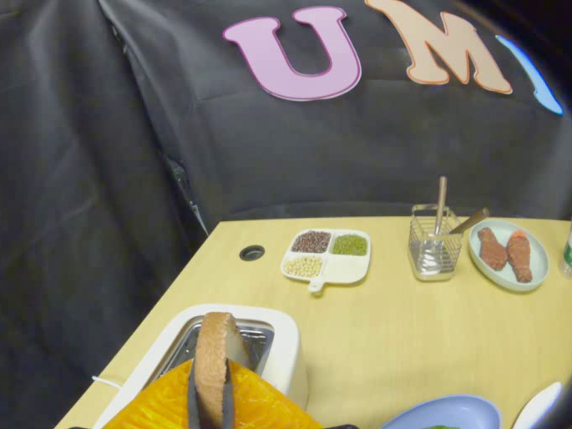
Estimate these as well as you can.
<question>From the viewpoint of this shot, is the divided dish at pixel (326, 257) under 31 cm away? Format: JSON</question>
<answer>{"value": false}</answer>
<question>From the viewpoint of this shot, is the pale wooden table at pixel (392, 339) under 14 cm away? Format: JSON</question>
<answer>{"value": false}</answer>
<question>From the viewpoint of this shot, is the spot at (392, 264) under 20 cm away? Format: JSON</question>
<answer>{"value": false}</answer>
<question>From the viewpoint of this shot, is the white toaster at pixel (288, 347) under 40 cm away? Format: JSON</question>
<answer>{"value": true}</answer>
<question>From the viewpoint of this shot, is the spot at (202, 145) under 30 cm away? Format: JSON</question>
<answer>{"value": false}</answer>
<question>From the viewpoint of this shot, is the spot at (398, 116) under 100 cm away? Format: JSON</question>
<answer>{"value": true}</answer>
